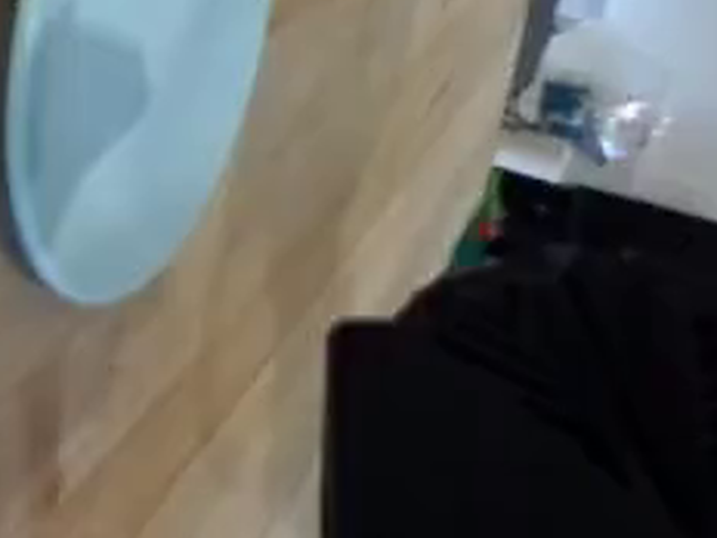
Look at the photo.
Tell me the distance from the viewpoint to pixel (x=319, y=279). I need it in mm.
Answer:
462 mm
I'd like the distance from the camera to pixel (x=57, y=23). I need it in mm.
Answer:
188 mm
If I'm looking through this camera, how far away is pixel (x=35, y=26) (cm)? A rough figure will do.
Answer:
18 cm
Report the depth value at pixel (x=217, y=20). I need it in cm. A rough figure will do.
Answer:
26 cm
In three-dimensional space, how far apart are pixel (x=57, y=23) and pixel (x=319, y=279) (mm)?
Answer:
280 mm
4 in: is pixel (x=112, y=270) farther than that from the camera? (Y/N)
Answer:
Y
